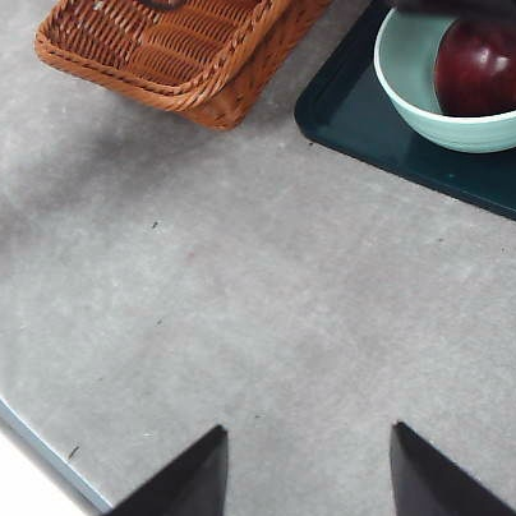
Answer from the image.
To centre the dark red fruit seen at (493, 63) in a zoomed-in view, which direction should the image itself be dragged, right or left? left
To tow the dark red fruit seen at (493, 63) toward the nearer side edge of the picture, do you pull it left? no
